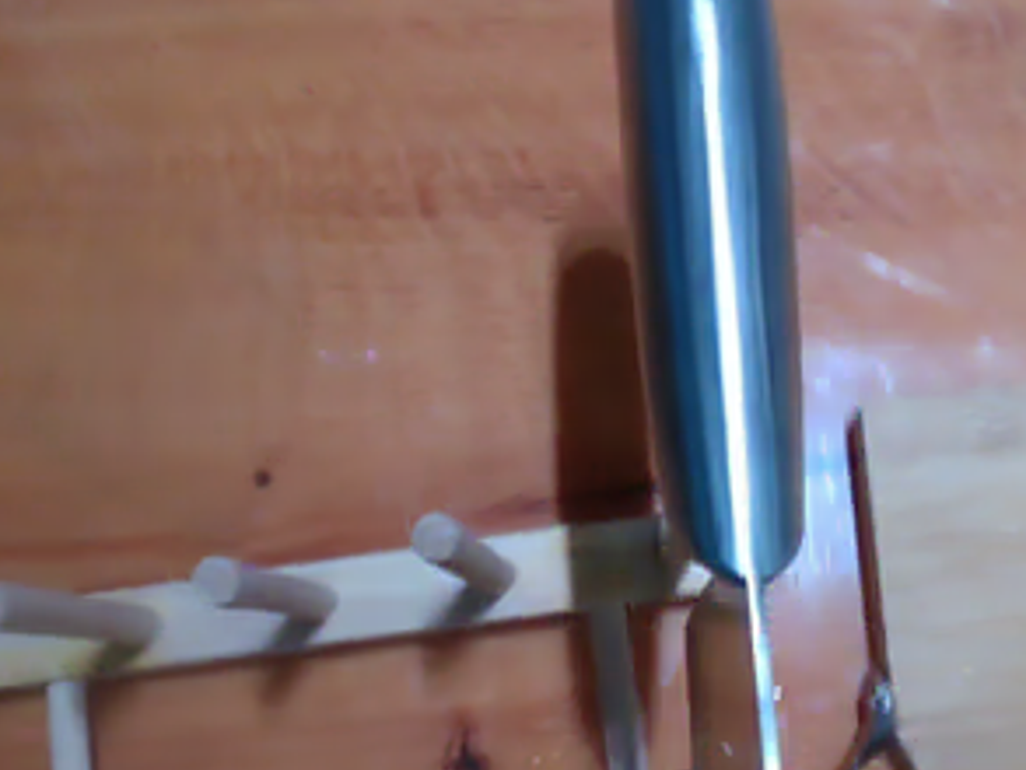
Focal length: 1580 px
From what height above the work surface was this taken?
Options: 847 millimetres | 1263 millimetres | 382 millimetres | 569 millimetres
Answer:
382 millimetres
